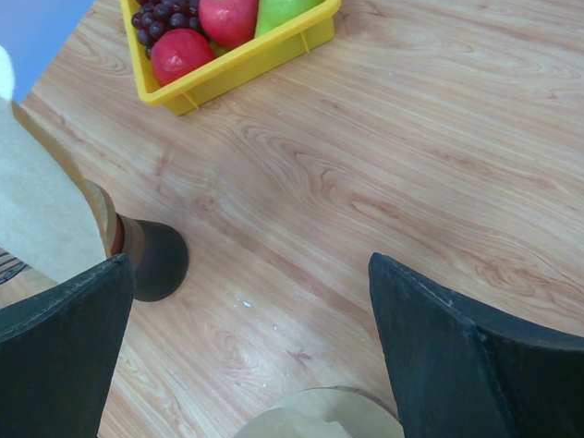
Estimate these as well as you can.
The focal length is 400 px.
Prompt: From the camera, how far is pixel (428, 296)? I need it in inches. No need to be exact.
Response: Maybe 4 in.

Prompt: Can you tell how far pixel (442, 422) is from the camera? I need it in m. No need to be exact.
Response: Depth: 0.10 m.

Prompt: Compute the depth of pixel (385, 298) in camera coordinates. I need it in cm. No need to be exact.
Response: About 13 cm from the camera.

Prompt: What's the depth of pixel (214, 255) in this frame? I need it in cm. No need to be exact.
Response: Somewhere near 43 cm.

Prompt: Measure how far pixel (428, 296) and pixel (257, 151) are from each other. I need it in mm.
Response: Around 371 mm.

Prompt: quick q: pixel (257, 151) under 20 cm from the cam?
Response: No

